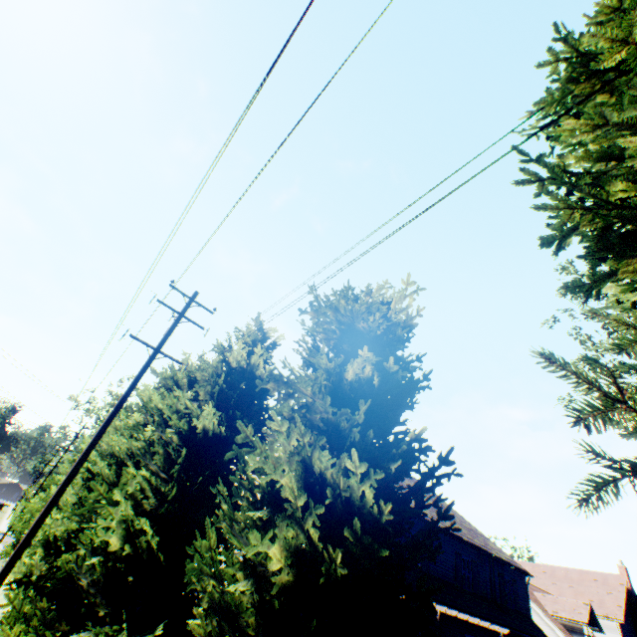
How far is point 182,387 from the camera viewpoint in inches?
556

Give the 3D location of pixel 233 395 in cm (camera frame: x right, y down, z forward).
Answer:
(-244, 221, 912)

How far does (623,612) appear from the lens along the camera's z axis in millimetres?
30250

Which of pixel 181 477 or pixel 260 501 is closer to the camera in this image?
pixel 260 501

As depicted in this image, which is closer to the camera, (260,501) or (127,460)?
(260,501)

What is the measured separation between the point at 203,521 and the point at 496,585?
75.4 feet

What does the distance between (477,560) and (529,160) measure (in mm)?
25407

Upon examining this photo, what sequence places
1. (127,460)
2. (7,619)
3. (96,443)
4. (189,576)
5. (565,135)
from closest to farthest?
1. (189,576)
2. (565,135)
3. (7,619)
4. (96,443)
5. (127,460)

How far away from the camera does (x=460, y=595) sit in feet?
57.2

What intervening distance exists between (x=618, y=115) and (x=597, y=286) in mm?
1510

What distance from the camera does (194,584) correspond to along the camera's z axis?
364 cm

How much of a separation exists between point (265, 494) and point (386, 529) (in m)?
1.40

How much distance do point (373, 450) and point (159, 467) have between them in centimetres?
673

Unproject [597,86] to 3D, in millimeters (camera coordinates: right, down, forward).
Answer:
(3244, -2701, 3701)

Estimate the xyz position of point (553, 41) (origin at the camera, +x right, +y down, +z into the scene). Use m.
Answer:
(2.88, -3.39, 3.90)

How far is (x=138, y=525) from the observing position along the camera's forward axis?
720 cm

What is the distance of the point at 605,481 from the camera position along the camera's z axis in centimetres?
141

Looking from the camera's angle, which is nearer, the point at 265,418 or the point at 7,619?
the point at 7,619

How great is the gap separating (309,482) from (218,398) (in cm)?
621

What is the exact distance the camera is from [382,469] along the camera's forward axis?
3.63 m

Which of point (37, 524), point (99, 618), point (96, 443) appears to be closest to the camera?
point (99, 618)

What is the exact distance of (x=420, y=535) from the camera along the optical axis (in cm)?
391

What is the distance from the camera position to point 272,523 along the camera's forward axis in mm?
3678
